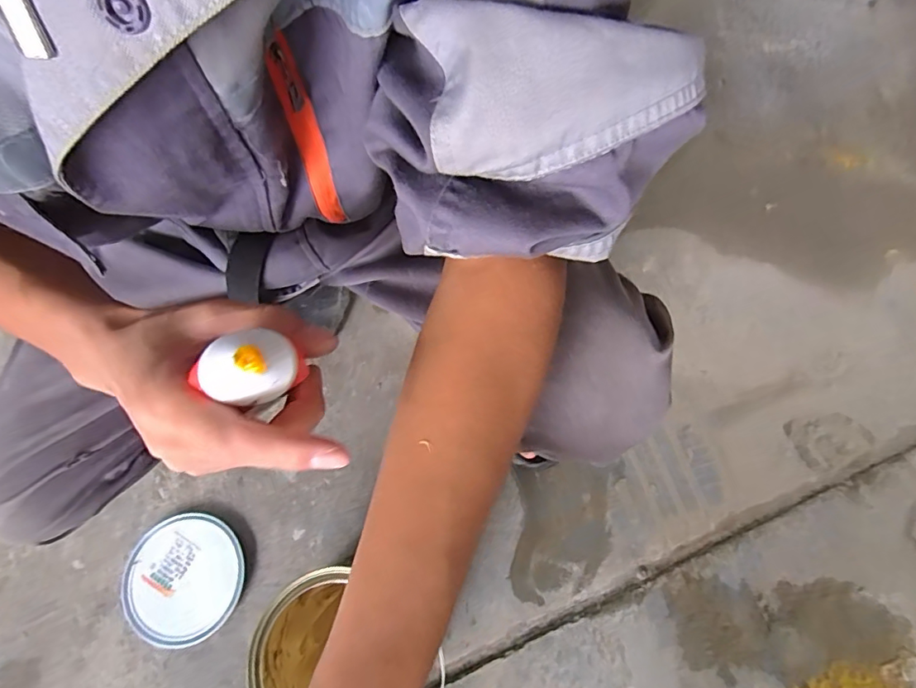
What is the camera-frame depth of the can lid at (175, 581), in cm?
62.0
